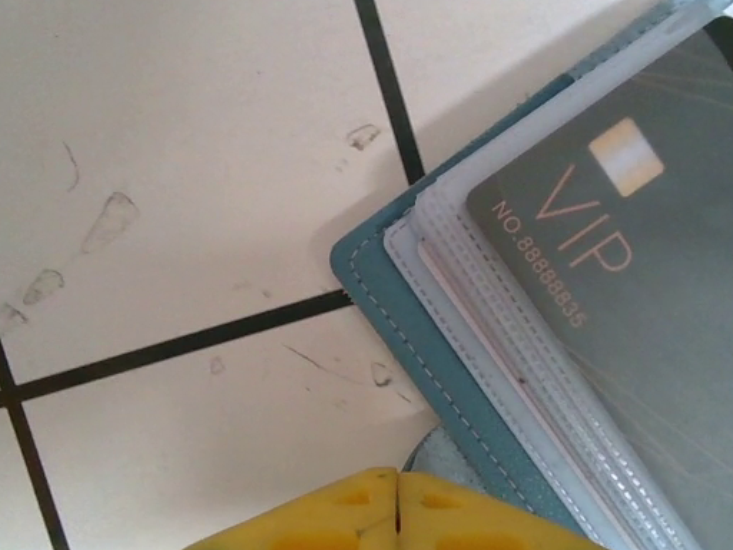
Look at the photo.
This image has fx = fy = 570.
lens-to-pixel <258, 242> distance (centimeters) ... 11.9
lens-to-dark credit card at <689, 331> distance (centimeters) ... 9.4
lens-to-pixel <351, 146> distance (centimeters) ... 11.6
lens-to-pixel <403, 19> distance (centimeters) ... 11.3
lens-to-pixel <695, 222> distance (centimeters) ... 9.3
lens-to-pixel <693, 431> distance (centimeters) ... 9.5
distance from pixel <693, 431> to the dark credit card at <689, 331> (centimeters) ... 1.8
